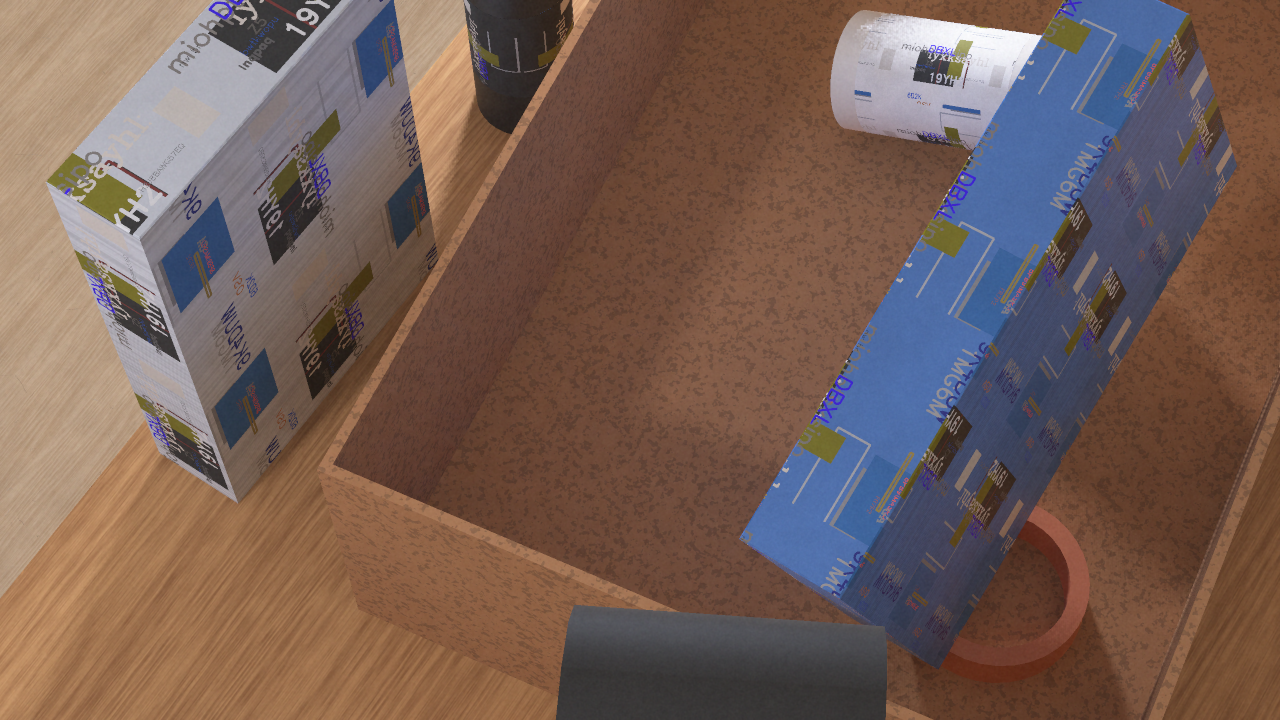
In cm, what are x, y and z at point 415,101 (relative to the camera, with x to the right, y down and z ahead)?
(-13.2, -15.2, 148.3)

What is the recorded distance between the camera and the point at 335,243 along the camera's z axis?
1.298m

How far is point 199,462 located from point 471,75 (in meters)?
0.300

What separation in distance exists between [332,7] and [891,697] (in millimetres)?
452

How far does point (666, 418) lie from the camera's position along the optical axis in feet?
4.520

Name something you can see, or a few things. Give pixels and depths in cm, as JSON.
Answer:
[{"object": "box", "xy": [252, 222], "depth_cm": 120.3}]

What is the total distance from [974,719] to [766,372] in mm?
227

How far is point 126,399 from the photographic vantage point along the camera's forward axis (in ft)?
7.622

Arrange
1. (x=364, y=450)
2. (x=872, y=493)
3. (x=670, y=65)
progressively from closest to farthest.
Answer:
(x=872, y=493) → (x=364, y=450) → (x=670, y=65)

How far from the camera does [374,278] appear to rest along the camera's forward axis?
4.477ft

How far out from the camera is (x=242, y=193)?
1.179 m

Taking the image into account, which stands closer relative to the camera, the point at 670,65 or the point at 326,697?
the point at 326,697

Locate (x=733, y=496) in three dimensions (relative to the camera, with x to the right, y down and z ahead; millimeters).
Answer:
(50, 73, 1355)

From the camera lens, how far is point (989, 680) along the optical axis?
130.0cm

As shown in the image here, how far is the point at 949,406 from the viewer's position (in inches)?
43.54

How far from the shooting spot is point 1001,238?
111.9 centimetres

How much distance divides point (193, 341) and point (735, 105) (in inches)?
15.78

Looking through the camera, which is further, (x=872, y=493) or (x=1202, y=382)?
(x=1202, y=382)
